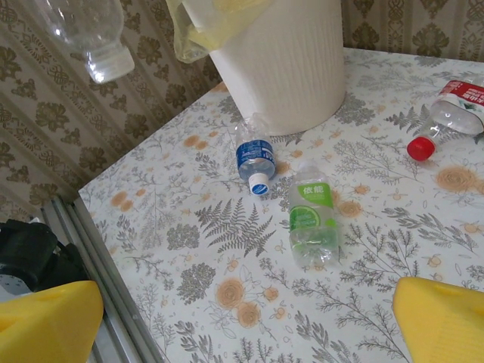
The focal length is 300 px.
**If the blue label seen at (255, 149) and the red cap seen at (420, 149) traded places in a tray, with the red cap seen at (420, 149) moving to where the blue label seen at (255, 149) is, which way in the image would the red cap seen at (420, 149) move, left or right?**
left

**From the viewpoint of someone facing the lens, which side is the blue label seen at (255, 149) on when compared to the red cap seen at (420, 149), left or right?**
right

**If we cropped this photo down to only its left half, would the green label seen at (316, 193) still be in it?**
no

